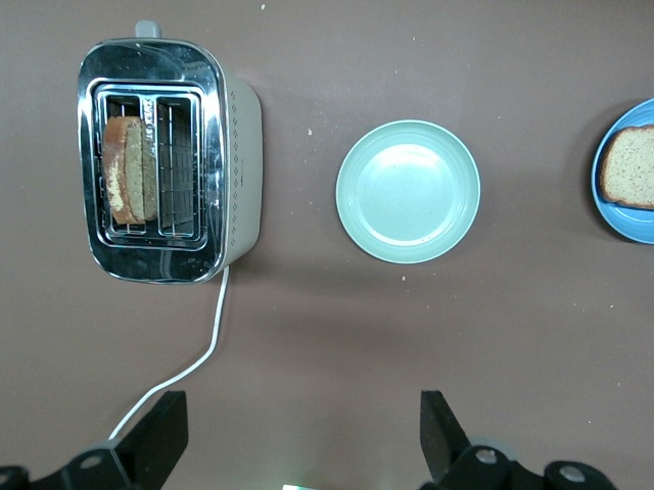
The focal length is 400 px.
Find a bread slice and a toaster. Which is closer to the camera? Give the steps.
Bread slice: pixel (627, 162), depth ≈ 52.8 cm
Toaster: pixel (198, 114), depth ≈ 38.8 cm
Compare the depths: 38.8 < 52.8
Closer: toaster
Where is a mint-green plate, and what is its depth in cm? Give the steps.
Position in the image: (407, 184)
Edge pixels: (336, 191), (479, 191)
Size in the image = 479 - 336 = 143 px
Real size ≈ 19.8 cm
Distance from the camera = focal length · real size / size in the image = 400 · 19.8 / 143 = 55.4 cm
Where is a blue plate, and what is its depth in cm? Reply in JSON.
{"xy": [635, 224], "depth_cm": 55.0}
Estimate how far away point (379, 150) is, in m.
0.553
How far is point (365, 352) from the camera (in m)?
0.621
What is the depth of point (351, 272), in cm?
59.8
